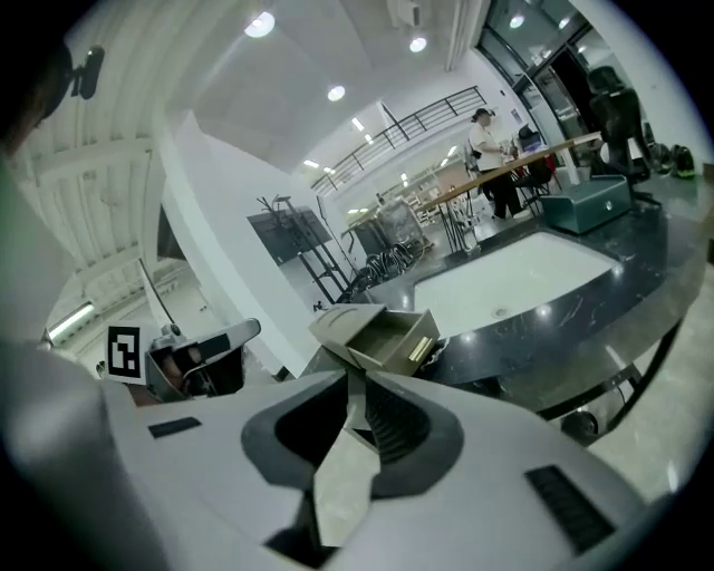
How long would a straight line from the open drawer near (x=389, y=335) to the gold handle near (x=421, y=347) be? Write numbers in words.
twelve centimetres
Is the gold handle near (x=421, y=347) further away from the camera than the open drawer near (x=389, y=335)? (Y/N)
N
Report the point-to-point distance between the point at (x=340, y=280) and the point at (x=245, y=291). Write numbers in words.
one hundred eighty-two centimetres
